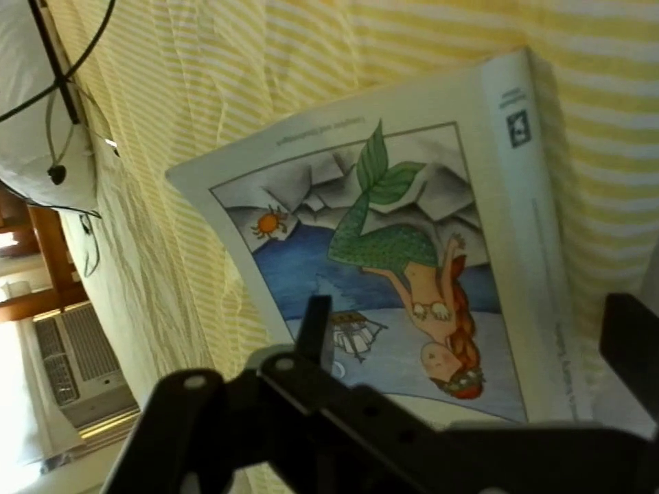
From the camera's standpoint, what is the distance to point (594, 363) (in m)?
0.16

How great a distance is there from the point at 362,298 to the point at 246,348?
20.7 centimetres

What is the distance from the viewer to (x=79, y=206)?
1.22m

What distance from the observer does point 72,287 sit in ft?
6.54

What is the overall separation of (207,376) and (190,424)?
0.02 metres

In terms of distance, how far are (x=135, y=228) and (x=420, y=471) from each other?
966mm

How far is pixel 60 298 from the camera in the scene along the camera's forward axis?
1980mm

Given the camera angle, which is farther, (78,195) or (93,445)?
(93,445)

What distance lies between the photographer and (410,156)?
0.15 meters

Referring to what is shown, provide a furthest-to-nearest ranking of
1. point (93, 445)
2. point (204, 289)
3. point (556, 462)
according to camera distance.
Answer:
point (93, 445) → point (204, 289) → point (556, 462)

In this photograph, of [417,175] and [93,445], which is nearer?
[417,175]

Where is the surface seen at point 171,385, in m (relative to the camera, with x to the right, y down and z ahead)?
(-0.033, 0.029, 0.109)

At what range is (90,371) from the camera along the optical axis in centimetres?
174.8

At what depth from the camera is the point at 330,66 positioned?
243mm

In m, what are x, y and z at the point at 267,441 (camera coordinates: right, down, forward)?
(-0.014, 0.045, 0.117)

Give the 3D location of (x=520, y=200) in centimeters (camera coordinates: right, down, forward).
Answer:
(5.5, -1.3, 14.0)

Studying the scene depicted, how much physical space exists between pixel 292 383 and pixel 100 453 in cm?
169.6

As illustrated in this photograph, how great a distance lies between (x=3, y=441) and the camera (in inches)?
61.01

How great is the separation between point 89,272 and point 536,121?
1.82 m

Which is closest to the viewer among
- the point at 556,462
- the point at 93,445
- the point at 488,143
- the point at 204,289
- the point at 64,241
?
the point at 556,462

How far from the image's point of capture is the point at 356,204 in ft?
0.58

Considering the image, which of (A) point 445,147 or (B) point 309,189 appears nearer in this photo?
(A) point 445,147

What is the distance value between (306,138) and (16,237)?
237.2 centimetres
